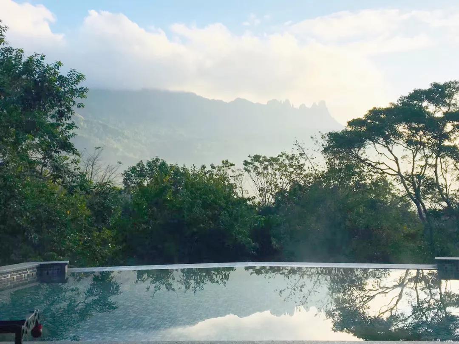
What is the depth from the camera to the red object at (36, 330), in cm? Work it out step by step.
Edge pixels: (37, 323), (37, 338)
Physical size parallel to the image plane ≈ 12.4 cm
Apparent size = 338 − 323 = 15 px
Focal length ≈ 490 px
Distance = focal length × physical size / apparent size = 490 × 12.4 / 15 = 405.1 cm
